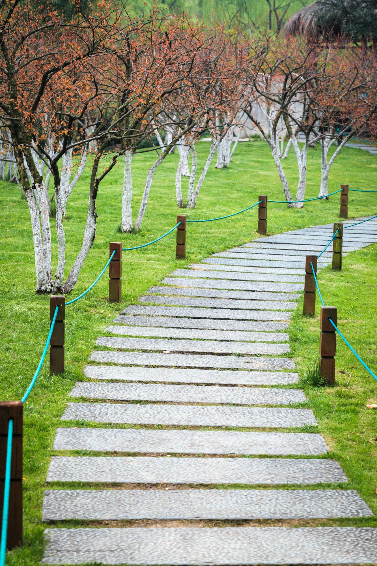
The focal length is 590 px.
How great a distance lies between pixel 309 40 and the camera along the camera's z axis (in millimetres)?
28484

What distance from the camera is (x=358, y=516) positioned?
3869mm

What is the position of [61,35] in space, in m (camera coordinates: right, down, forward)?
(-3.25, -6.31, 15.14)

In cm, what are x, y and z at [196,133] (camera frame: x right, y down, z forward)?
(20, -382, 1514)

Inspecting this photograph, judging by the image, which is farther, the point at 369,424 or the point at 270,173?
the point at 270,173

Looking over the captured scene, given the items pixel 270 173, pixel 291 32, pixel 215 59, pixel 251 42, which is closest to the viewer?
pixel 215 59

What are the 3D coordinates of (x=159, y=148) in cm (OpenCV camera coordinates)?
(-61, -283, 1248)

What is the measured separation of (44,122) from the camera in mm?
13859

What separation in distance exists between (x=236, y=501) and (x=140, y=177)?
20.3 m

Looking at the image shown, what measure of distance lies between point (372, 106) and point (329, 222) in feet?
17.1

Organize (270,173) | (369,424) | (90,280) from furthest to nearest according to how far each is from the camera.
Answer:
(270,173)
(90,280)
(369,424)

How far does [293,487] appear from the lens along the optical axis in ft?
13.8

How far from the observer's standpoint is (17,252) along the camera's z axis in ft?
41.0

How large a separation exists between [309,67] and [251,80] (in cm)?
311

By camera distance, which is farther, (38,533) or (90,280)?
(90,280)

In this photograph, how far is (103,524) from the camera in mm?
3703

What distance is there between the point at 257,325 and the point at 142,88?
4615 mm

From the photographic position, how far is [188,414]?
5379 mm

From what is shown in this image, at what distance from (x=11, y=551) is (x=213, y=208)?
1491 centimetres

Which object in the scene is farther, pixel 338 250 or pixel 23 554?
pixel 338 250

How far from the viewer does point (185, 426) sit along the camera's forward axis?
512 cm

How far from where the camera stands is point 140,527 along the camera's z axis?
367 cm

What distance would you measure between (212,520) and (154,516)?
374mm
